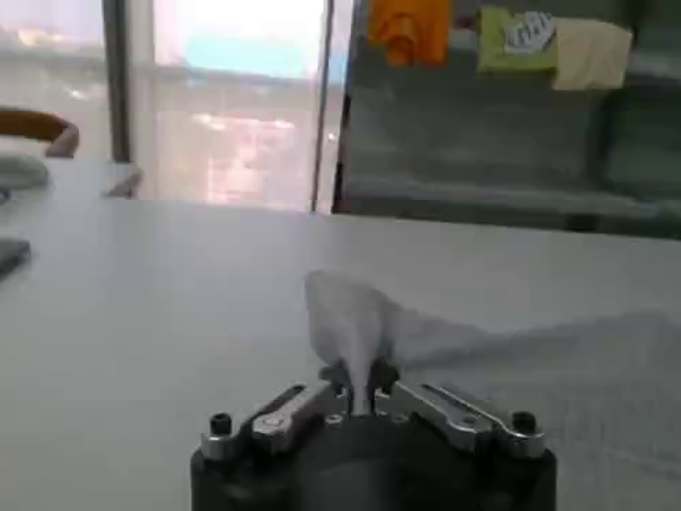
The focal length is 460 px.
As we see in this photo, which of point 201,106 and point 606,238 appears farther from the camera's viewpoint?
point 201,106

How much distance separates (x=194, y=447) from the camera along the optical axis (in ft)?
0.70

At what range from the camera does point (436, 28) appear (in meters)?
1.04

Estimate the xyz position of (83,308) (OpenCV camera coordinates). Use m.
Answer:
(-0.183, 0.038, 0.319)

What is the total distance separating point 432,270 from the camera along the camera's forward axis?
1.524 feet

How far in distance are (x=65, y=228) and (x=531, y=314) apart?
0.45m

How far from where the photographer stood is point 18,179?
0.57 meters

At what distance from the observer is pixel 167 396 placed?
24.5cm

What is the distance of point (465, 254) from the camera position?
1.714ft

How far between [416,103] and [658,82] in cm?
64.0

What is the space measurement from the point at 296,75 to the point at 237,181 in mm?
428

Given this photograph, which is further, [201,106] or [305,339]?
[201,106]

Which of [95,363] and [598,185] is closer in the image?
[95,363]

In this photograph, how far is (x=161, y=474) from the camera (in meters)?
0.20

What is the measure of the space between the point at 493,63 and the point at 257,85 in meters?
0.83

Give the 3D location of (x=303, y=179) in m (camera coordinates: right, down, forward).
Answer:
(-0.139, -0.278, 1.692)

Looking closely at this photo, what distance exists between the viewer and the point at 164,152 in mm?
1647
